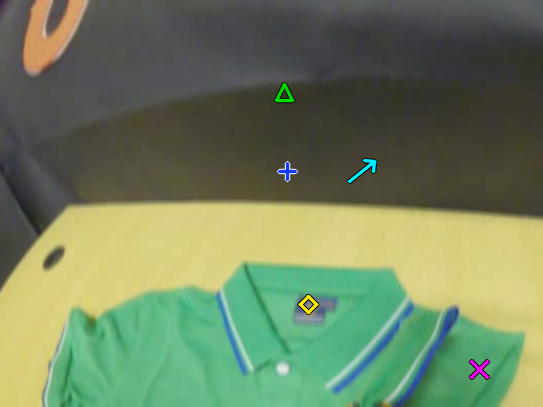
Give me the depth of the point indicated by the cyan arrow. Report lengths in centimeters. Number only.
31.4

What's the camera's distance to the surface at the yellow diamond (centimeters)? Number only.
26.5

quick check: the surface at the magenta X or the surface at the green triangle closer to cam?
surface at the magenta X

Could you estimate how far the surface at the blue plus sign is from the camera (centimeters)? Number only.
36.8

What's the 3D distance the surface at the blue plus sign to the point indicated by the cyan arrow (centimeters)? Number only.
9.8

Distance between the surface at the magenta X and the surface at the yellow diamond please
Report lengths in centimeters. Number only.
15.1

